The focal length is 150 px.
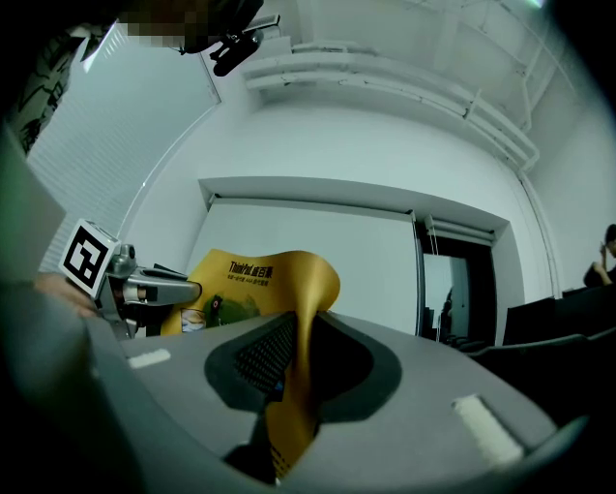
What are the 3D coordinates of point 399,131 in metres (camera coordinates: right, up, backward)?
(0.705, 0.879, -0.822)

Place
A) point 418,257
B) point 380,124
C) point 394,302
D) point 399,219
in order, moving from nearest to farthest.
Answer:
point 394,302 → point 418,257 → point 399,219 → point 380,124

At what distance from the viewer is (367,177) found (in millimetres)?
647

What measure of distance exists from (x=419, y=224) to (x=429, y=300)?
1.755ft

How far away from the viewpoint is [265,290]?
6.12 inches

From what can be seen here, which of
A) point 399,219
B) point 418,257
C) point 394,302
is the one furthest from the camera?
point 399,219

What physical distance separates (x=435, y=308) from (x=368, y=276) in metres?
0.68

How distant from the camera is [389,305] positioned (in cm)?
59.6

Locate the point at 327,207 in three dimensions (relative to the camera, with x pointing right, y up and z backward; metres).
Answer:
(0.106, 0.215, -0.777)

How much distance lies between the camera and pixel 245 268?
18.4 centimetres

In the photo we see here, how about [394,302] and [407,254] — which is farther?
[407,254]

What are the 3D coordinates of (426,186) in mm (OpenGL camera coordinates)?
(636, 319, -616)

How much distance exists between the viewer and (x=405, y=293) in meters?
0.60

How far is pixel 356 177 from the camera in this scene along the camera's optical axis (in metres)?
0.65

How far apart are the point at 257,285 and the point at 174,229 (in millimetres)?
875

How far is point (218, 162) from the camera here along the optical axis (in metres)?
0.79

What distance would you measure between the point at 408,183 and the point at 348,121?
0.70 metres

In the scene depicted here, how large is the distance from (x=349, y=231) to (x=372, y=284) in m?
0.28

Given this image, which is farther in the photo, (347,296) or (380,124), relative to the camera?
(380,124)

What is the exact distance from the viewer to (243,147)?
0.83m

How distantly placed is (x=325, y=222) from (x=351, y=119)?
902 millimetres

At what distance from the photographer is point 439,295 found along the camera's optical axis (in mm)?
821
